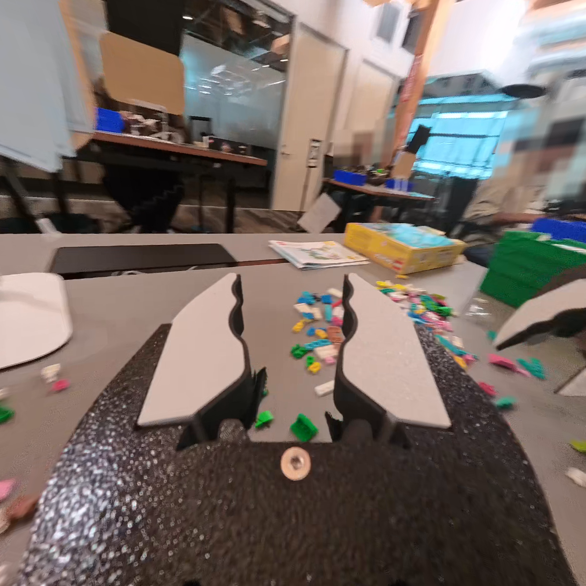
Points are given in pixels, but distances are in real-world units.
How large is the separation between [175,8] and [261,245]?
1.258 metres

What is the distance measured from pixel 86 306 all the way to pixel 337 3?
16.234 feet

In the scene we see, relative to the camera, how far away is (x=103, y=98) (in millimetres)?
1531

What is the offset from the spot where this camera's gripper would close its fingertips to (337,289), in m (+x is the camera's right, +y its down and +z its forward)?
(0.076, 0.003, 0.279)

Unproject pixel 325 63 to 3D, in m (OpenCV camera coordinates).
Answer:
(0.476, -3.365, 3.598)

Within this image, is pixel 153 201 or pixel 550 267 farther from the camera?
pixel 153 201

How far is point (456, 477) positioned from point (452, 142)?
6.181 m

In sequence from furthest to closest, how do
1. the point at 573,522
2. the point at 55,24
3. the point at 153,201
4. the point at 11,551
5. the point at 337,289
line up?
the point at 153,201, the point at 337,289, the point at 55,24, the point at 573,522, the point at 11,551

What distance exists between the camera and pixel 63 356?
212 mm

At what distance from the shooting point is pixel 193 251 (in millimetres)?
454

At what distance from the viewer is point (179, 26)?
1.081 meters

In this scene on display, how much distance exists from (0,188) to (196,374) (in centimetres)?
321.2

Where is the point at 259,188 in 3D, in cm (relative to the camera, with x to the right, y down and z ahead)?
(-56.5, -175.6, 411.9)

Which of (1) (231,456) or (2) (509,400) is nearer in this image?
(1) (231,456)

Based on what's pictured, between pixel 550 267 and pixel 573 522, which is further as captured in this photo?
pixel 550 267

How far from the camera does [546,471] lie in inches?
7.81

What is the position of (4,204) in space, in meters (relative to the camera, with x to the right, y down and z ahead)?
(-2.657, -0.811, 2.266)

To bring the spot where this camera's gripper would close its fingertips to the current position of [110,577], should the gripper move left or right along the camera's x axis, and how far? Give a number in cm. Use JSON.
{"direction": "left", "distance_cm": 2.7}

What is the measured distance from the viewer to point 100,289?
0.305 meters

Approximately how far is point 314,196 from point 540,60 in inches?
150.93

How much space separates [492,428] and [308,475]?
0.154 ft

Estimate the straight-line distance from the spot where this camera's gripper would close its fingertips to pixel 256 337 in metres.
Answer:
0.153

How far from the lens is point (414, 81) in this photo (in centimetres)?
293.3

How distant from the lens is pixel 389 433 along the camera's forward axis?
0.064 metres

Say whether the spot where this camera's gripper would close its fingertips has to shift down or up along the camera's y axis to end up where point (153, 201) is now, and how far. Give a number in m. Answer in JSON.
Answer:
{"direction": "up", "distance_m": 0.518}

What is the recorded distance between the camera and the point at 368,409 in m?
0.066

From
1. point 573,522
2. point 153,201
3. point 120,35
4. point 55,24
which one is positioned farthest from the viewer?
point 153,201
